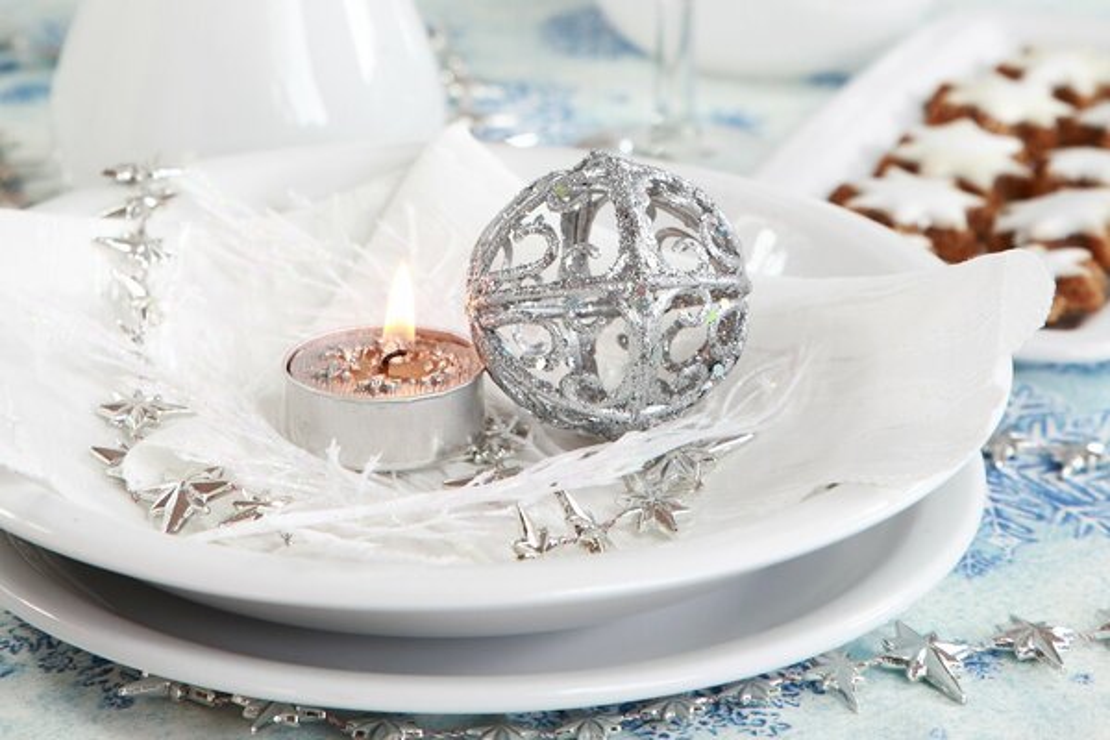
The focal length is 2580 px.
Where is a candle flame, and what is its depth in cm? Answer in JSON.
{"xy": [400, 309], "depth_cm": 51.9}
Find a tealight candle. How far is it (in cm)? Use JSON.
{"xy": [385, 391], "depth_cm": 50.2}
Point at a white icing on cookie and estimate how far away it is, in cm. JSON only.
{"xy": [962, 152], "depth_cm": 73.2}
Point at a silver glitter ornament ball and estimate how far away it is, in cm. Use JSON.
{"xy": [607, 296], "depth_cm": 48.5}
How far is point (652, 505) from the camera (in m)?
0.469
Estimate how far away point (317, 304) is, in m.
0.561
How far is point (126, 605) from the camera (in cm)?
45.6
